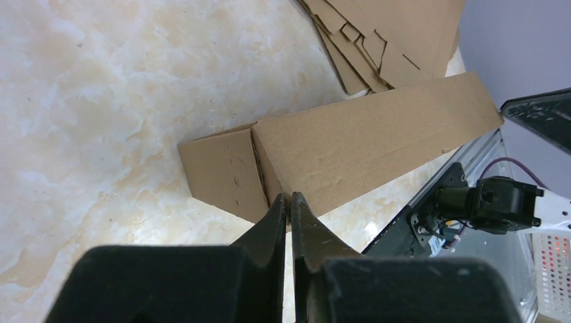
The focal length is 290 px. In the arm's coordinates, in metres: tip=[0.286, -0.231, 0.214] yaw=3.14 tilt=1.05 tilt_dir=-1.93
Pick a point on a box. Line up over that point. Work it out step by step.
Box: at (328, 151)
Spot straight below the gripper: (248, 195)
Gap right in the picture ≈ 0.032 m
Gap up in the picture ≈ 0.027 m
Picture right, in the arm's axes = (cos(yaw), sin(yaw)) = (cos(3.14), sin(3.14)) = (-1.000, 0.002)
Picture up, in the arm's axes = (-sin(yaw), cos(yaw)) = (-0.002, -1.000)
Move = gap right × picture right + gap up × picture up = 0.032 × (-1.000, 0.002) + 0.027 × (-0.002, -1.000) = (-0.032, -0.027) m
New position = tip + move = (0.286, -0.231) + (-0.032, -0.027) = (0.254, -0.258) m
Length of the move = √((-0.032)² + (-0.027)²) = 0.042 m
Lined up already (within 0.02 m)? 0.042 ≥ 0.02, so no
